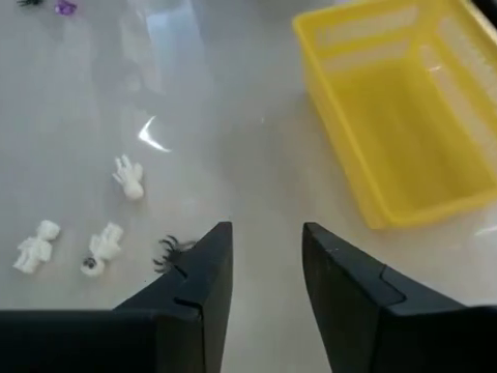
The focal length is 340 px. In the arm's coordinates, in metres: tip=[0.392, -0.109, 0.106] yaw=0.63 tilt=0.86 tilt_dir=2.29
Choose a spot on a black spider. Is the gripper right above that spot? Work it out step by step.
Black spider: pixel (175, 248)
Going straight down, the gripper lands at: (278, 300)
Gap right in the image ~ -0.065 m
Gap up in the image ~ 0.034 m
Image right, in the arm's axes = (cos(yaw), sin(yaw)) = (cos(0.63), sin(0.63)) = (0.808, 0.589)
Image up, in the arm's axes = (-sin(yaw), cos(yaw)) = (-0.589, 0.808)
Move = gap right * image right + gap up * image up = -0.065 * (0.808, 0.589) + 0.034 * (-0.589, 0.808) = (-0.073, -0.011) m
Target = tip + move = (0.392, -0.109) + (-0.073, -0.011) = (0.319, -0.120) m
Distance to move = sqrt((-0.073)**2 + (-0.011)**2) = 0.074 m
Lined up (within 0.02 m)? 0.074 >= 0.02, so no
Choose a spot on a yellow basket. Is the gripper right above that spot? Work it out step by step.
Yellow basket: pixel (450, 130)
Going straight down, the gripper lands at: (278, 300)
Gap right in the image ~ 0.126 m
Gap up in the image ~ 0.112 m
Image right, in the arm's axes = (cos(yaw), sin(yaw)) = (cos(0.63), sin(0.63)) = (0.808, 0.589)
Image up, in the arm's axes = (-sin(yaw), cos(yaw)) = (-0.589, 0.808)
Move = gap right * image right + gap up * image up = 0.126 * (0.808, 0.589) + 0.112 * (-0.589, 0.808) = (0.036, 0.165) m
Target = tip + move = (0.392, -0.109) + (0.036, 0.165) = (0.428, 0.056) m
Distance to move = sqrt(0.036**2 + 0.165**2) = 0.169 m
Lined up (within 0.02 m)? 0.169 >= 0.02, so no
